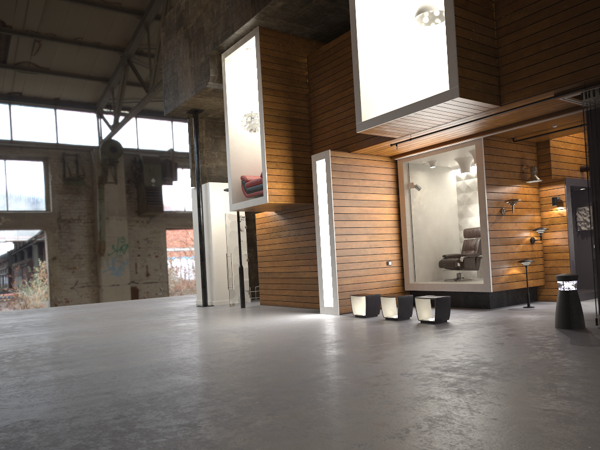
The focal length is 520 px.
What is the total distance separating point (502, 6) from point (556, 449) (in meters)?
6.51

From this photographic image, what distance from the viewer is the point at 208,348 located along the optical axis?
21.7ft

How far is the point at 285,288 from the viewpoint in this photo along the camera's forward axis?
11.9m

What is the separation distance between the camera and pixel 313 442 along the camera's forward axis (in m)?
3.00

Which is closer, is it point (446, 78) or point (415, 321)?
point (415, 321)

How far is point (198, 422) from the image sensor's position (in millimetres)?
3509

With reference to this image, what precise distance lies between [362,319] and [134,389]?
4.96 metres

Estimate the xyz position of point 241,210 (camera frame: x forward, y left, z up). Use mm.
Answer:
(11487, 1290, 892)

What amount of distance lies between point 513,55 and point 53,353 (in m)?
7.42

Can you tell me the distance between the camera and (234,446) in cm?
301

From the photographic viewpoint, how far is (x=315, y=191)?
396 inches

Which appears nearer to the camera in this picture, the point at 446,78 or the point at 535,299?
the point at 446,78

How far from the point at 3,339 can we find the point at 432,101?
783 centimetres

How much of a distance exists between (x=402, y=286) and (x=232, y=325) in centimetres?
373

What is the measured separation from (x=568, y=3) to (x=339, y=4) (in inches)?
171

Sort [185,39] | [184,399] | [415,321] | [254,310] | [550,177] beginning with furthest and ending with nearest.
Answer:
1. [185,39]
2. [254,310]
3. [550,177]
4. [415,321]
5. [184,399]

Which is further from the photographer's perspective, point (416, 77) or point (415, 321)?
point (416, 77)

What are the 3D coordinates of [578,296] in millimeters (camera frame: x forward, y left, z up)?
(6606, -3539, -576)

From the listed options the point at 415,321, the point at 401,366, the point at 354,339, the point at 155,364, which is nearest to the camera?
the point at 401,366

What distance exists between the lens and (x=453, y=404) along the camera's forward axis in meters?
3.59

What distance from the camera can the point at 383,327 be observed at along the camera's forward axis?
25.2 feet

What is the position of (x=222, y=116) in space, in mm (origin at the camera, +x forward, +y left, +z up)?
(14093, 2108, 3656)

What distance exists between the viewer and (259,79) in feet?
33.8
